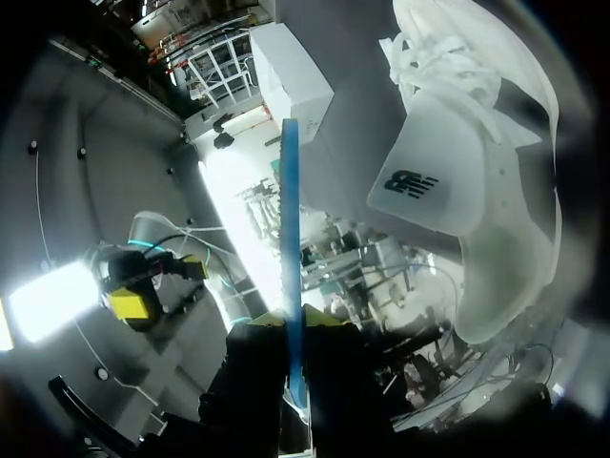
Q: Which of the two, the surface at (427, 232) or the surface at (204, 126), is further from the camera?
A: The surface at (204, 126) is more distant.
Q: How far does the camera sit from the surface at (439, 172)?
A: I'd estimate 2.7 in.
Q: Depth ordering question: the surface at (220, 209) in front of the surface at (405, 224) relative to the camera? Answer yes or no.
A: No
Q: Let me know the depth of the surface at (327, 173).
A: I'd estimate 30.0 in.
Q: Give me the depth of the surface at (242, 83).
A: I'd say 146.3 in.
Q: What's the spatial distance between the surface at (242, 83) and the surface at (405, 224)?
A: They're about 200.4 in apart.
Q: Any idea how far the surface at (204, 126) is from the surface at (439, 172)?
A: The distance is about 215.2 in.
